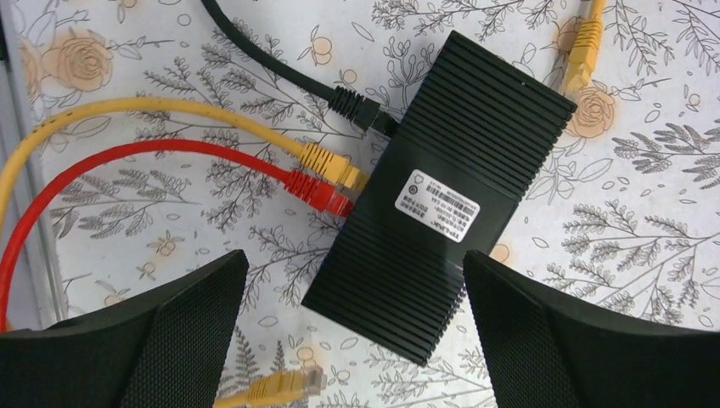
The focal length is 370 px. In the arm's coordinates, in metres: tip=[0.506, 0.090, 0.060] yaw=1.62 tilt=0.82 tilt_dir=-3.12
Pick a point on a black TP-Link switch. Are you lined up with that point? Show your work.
Black TP-Link switch: at (486, 118)
Where the gripper would land if lowered vertically: (355, 247)
Error right in the picture ≈ 0.057 m
Error up in the picture ≈ 0.057 m
Picture right, in the arm's axes = (cos(yaw), sin(yaw)) = (cos(1.62), sin(1.62)) = (-0.049, 0.999)
Picture up, in the arm's axes = (-sin(yaw), cos(yaw)) = (-0.999, -0.049)
Move = error right × picture right + error up × picture up = 0.057 × (-0.049, 0.999) + 0.057 × (-0.999, -0.049) = (-0.060, 0.054) m
Target = tip + move = (0.506, 0.090) + (-0.060, 0.054) = (0.446, 0.144) m
Length of the move = √((-0.060)² + 0.054²) = 0.081 m
Lined up (within 0.02 m)? 0.081 ≥ 0.02, so no
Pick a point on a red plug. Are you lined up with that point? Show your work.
Red plug: at (306, 187)
Where the gripper would land if lowered vertically: (355, 247)
Error right in the picture ≈ -0.024 m
Error up in the picture ≈ 0.026 m
Picture right, in the arm's axes = (cos(yaw), sin(yaw)) = (cos(1.62), sin(1.62)) = (-0.049, 0.999)
Picture up, in the arm's axes = (-sin(yaw), cos(yaw)) = (-0.999, -0.049)
Move = error right × picture right + error up × picture up = -0.024 × (-0.049, 0.999) + 0.026 × (-0.999, -0.049) = (-0.025, -0.025) m
Target = tip + move = (0.506, 0.090) + (-0.025, -0.025) = (0.481, 0.065) m
Length of the move = √((-0.025)² + (-0.025)²) = 0.035 m
Lined up (within 0.02 m)? 0.035 ≥ 0.02, so no
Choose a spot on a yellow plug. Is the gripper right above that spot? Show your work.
Yellow plug: at (586, 47)
Where the gripper would land if lowered vertically: (355, 247)
Error right in the picture ≈ 0.112 m
Error up in the picture ≈ 0.096 m
Picture right, in the arm's axes = (cos(yaw), sin(yaw)) = (cos(1.62), sin(1.62)) = (-0.049, 0.999)
Picture up, in the arm's axes = (-sin(yaw), cos(yaw)) = (-0.999, -0.049)
Move = error right × picture right + error up × picture up = 0.112 × (-0.049, 0.999) + 0.096 × (-0.999, -0.049) = (-0.101, 0.107) m
Target = tip + move = (0.506, 0.090) + (-0.101, 0.107) = (0.405, 0.197) m
Length of the move = √((-0.101)² + 0.107²) = 0.147 m
Lined up (within 0.02 m)? 0.147 ≥ 0.02, so no
